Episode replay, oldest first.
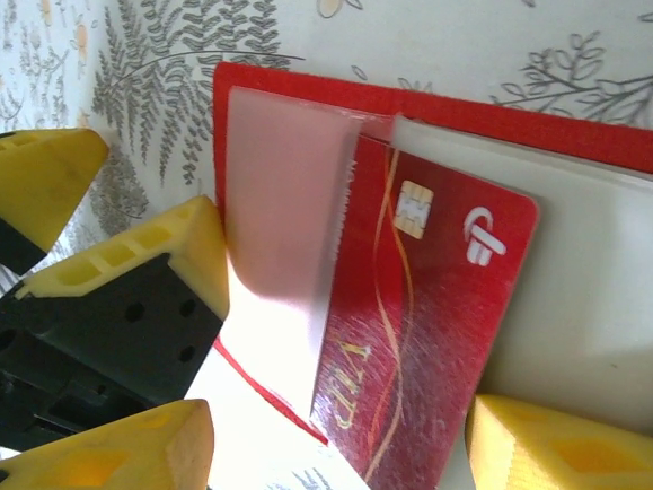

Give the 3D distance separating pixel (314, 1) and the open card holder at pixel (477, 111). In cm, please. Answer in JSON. {"value_cm": 5.9}
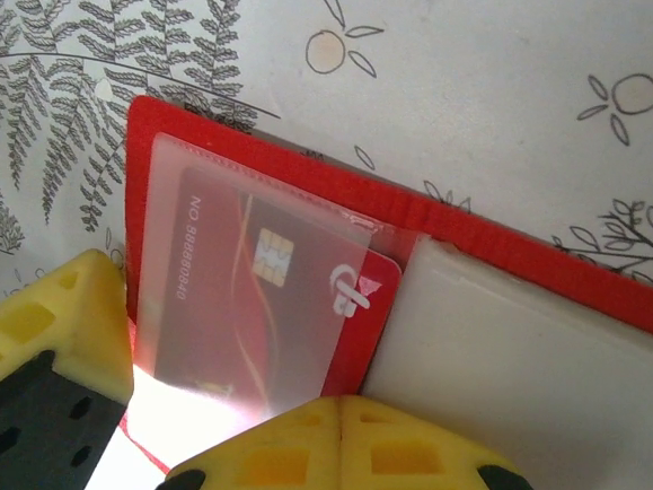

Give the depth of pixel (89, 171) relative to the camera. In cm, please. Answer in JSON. {"value_cm": 12.9}
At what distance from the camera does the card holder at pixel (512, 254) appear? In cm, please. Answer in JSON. {"value_cm": 7.2}
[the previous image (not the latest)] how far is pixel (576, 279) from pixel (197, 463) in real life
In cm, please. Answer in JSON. {"value_cm": 7.9}
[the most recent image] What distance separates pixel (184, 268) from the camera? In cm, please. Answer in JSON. {"value_cm": 10.9}
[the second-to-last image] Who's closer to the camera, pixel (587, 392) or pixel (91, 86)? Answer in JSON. {"value": "pixel (587, 392)"}
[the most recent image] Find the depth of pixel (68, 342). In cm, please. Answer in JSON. {"value_cm": 9.9}
